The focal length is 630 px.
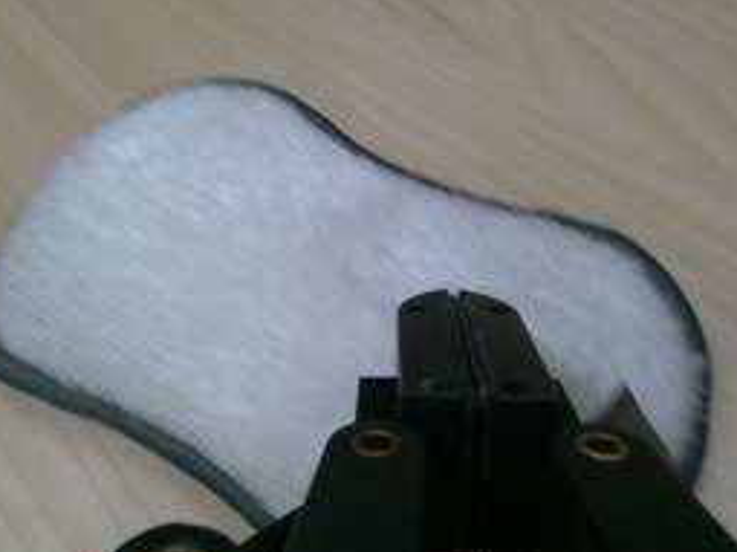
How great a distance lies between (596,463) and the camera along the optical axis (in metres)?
0.065

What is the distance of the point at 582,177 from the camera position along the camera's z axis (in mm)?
166

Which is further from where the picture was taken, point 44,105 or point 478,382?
point 44,105

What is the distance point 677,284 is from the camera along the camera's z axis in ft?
0.486

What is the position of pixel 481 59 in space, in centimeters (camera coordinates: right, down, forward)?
(3.4, -6.6, 19.1)

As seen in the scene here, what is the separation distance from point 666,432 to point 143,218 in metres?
0.140

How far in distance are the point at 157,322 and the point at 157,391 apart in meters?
0.018

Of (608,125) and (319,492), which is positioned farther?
(608,125)

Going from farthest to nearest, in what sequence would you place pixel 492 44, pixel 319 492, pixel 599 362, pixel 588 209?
pixel 492 44, pixel 588 209, pixel 599 362, pixel 319 492

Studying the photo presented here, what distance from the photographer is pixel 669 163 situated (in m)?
0.165

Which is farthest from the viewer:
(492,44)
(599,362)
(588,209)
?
(492,44)

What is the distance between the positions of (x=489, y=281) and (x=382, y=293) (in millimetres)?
26

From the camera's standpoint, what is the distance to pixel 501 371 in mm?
78

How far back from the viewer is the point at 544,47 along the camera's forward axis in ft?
0.625

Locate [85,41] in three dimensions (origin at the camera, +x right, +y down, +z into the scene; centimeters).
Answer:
(-9.4, -7.7, 21.2)

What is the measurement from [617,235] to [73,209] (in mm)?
146

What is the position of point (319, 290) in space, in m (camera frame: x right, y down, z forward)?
(-0.012, 0.004, 0.156)

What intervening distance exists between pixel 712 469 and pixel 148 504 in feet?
0.393

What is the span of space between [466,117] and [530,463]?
0.415 ft

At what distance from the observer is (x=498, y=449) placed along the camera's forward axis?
7.4 centimetres

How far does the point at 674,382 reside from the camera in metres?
0.136

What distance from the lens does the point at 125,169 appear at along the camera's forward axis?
17.8 centimetres

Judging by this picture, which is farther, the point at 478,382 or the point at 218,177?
the point at 218,177
